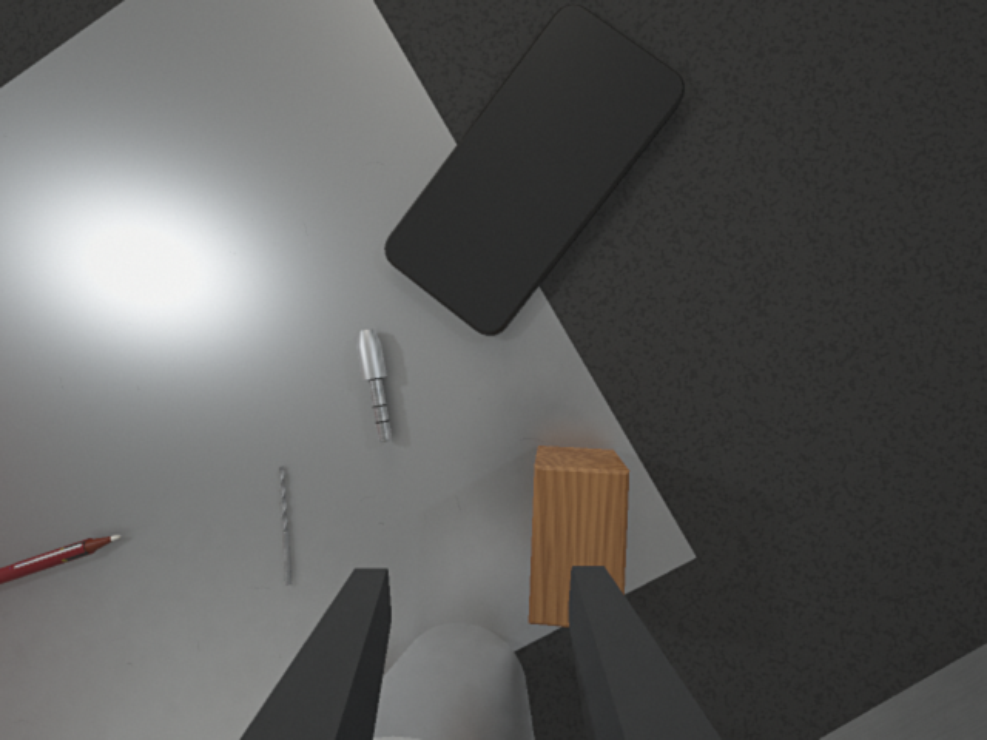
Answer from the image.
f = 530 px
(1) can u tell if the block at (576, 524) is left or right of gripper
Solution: right
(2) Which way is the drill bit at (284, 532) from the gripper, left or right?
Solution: left
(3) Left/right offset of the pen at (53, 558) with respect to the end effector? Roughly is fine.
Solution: left: 21 centimeters
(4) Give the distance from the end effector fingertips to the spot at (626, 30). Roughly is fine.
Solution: 25 centimeters
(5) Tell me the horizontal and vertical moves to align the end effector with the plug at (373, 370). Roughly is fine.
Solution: left: 5 centimeters, up: 0 centimeters
